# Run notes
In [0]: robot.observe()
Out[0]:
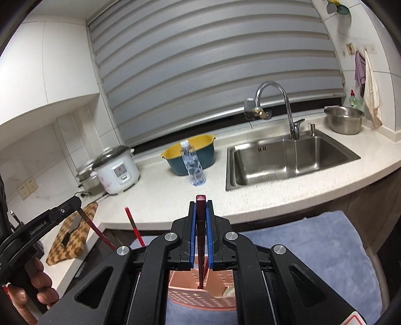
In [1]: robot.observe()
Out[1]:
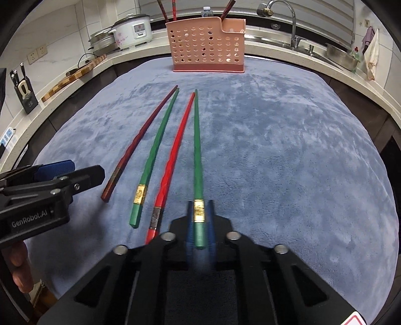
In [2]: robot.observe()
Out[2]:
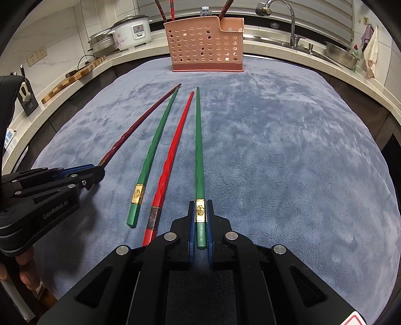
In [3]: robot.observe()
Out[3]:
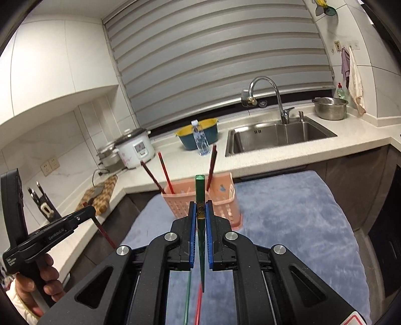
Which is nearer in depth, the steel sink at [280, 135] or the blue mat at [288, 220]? The blue mat.
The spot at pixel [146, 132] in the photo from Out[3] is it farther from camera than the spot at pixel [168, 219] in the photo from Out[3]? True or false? True.
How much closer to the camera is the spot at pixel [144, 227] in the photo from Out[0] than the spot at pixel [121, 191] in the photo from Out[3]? 10.0 inches.
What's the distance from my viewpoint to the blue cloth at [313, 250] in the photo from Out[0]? 9.8 inches.
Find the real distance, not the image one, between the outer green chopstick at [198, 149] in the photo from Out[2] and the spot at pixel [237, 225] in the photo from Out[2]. 3.2 inches.
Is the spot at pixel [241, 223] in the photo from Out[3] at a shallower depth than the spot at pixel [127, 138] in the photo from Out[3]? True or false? True.
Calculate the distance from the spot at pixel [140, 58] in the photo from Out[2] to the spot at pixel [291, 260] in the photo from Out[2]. 30.4 inches.
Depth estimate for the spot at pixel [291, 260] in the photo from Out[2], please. 2.1 inches.
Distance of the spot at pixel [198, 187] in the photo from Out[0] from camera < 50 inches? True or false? True.
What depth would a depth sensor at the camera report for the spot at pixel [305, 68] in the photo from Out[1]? 15.8 inches.
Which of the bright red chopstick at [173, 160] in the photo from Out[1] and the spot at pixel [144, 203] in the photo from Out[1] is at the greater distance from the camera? The bright red chopstick at [173, 160] in the photo from Out[1].
